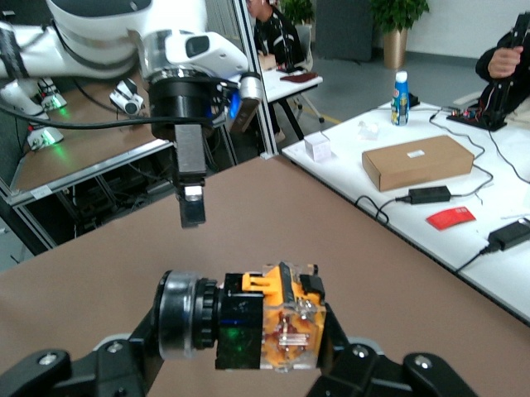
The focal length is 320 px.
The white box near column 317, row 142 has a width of 10.0 cm.
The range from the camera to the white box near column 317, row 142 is 127.1 cm.
